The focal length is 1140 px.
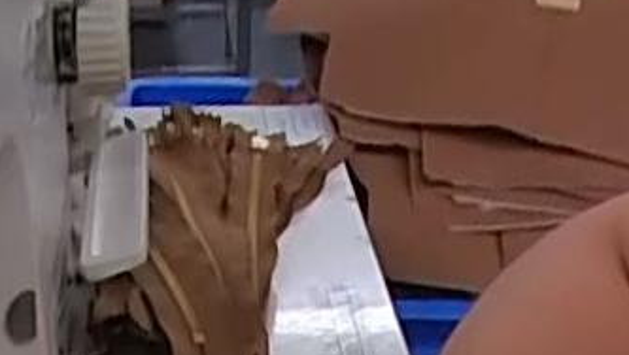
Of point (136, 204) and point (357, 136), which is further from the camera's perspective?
point (357, 136)

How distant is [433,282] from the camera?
685mm

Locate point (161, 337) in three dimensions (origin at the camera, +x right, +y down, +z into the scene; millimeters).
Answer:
(-61, 63, 448)

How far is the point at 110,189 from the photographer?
18.16 inches

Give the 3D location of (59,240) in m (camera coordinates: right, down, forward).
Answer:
(-0.113, 0.028, 0.500)

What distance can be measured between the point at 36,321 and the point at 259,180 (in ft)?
0.740

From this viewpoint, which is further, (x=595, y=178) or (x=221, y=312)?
(x=595, y=178)

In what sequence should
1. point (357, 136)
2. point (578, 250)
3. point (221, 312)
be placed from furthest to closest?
point (357, 136) > point (221, 312) > point (578, 250)

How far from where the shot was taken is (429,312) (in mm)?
637

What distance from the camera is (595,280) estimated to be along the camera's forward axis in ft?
1.239

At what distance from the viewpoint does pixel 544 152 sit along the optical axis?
27.25 inches

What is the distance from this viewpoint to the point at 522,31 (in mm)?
713

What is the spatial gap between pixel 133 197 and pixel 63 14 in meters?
0.087

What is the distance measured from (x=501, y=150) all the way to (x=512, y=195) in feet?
0.091

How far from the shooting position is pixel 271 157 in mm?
611

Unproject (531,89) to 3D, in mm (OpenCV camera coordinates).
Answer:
(128, -51, 692)

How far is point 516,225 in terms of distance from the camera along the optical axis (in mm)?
691

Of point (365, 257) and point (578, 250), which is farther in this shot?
point (365, 257)

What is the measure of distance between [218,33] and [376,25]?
2.138m

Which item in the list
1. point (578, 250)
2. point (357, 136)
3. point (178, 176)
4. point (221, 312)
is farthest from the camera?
point (357, 136)

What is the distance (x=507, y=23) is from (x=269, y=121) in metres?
0.166

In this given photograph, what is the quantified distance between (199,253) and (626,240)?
19.1cm

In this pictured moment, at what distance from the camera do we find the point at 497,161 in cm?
69.1
